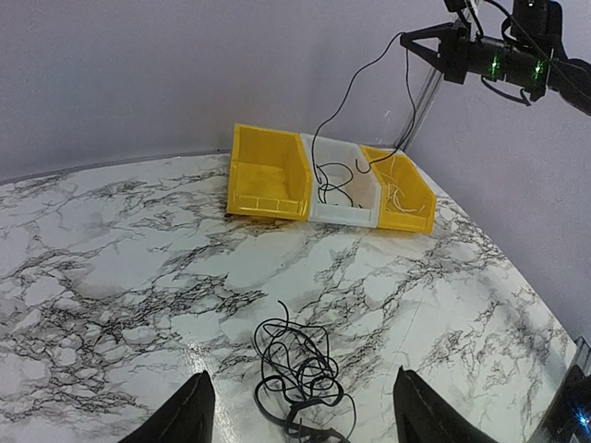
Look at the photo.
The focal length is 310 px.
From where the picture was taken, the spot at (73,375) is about twenty-four centimetres away.
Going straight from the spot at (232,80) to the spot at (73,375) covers fifty-two centimetres.
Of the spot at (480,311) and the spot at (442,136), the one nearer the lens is the spot at (480,311).
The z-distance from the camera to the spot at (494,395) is thirty-five centimetres.
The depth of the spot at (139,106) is forty-six centimetres.
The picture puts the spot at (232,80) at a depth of fifty-two centimetres.
